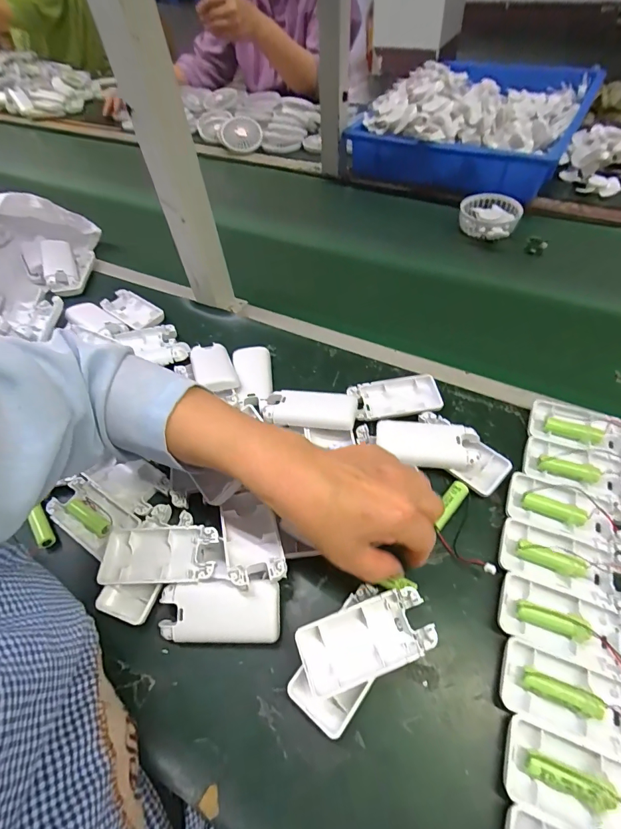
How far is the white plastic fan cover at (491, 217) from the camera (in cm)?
64.1
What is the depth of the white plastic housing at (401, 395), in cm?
43.6
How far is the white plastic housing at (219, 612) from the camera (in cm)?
31.7
